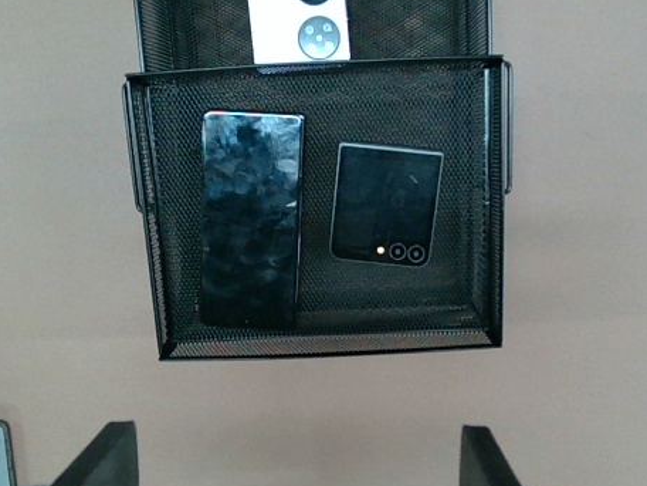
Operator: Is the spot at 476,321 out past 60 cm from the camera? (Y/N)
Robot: N
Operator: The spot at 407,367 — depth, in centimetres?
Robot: about 55.5 cm
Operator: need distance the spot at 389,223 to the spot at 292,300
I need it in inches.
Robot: about 3.6 in
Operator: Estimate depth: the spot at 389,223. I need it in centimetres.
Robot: about 38.9 cm
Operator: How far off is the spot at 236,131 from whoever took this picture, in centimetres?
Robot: about 38.3 cm
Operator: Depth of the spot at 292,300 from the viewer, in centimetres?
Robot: about 40.5 cm
